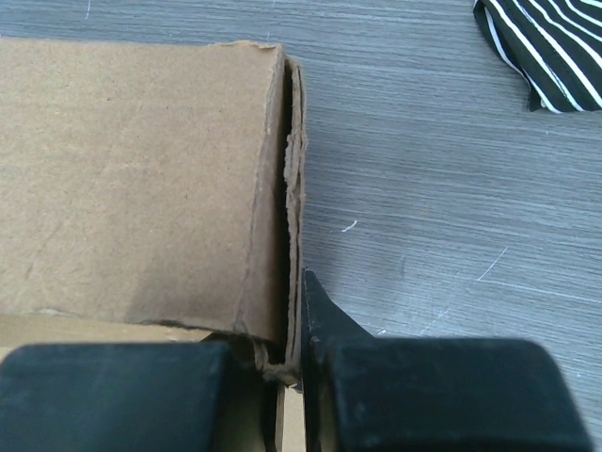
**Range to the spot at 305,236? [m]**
0.251 m.

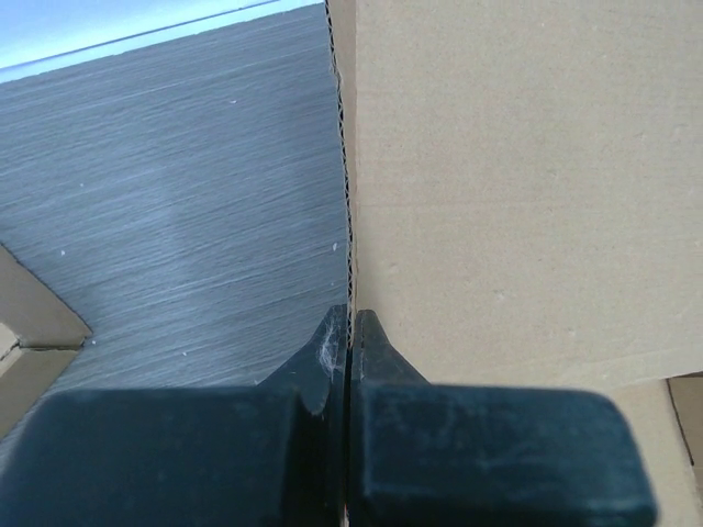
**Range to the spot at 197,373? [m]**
0.300 m.

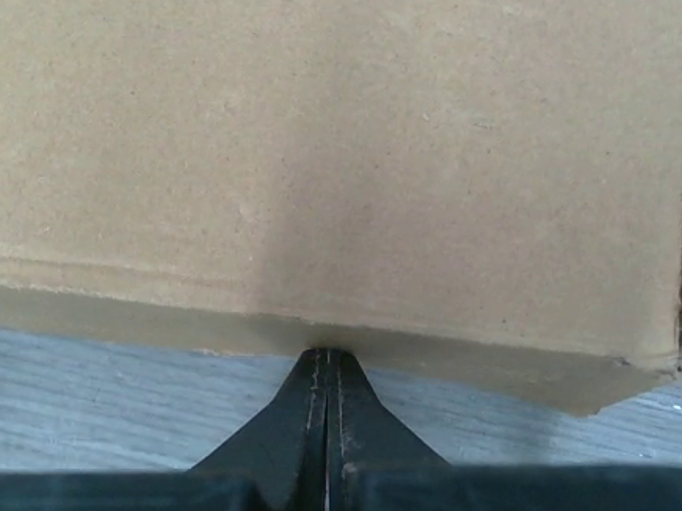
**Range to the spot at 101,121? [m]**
0.121 m.

